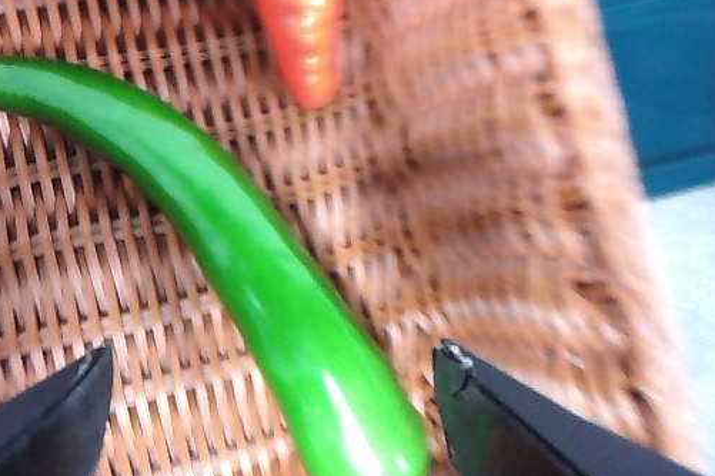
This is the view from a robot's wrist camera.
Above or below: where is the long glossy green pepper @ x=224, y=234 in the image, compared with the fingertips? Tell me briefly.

In the image, the long glossy green pepper @ x=224, y=234 is above the fingertips.

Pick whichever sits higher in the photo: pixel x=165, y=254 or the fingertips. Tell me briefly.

Pixel x=165, y=254 is higher in the photo.

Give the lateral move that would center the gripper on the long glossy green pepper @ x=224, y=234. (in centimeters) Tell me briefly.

That's 1.3 cm to the left.

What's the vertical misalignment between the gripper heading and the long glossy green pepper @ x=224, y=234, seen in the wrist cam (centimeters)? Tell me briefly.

About 1.8 cm up.

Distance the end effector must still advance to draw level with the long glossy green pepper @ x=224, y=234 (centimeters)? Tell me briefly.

3.7 cm from the fingertips.

